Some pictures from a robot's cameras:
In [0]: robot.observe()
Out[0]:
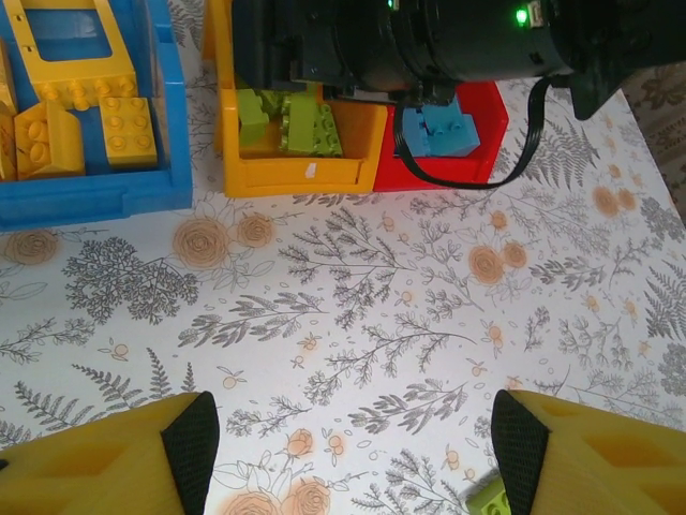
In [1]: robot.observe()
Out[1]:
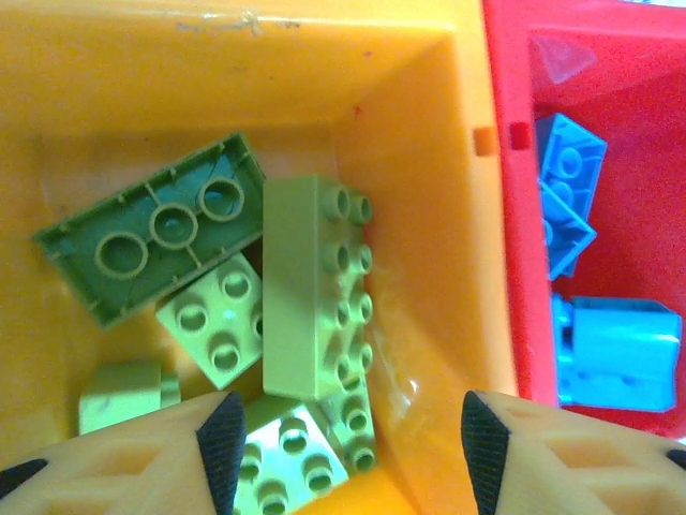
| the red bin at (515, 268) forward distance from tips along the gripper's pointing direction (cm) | 2 |
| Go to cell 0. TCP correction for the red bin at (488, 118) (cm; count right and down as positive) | [12, -2] |
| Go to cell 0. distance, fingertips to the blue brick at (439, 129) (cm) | 33 |
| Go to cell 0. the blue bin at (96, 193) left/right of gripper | left |
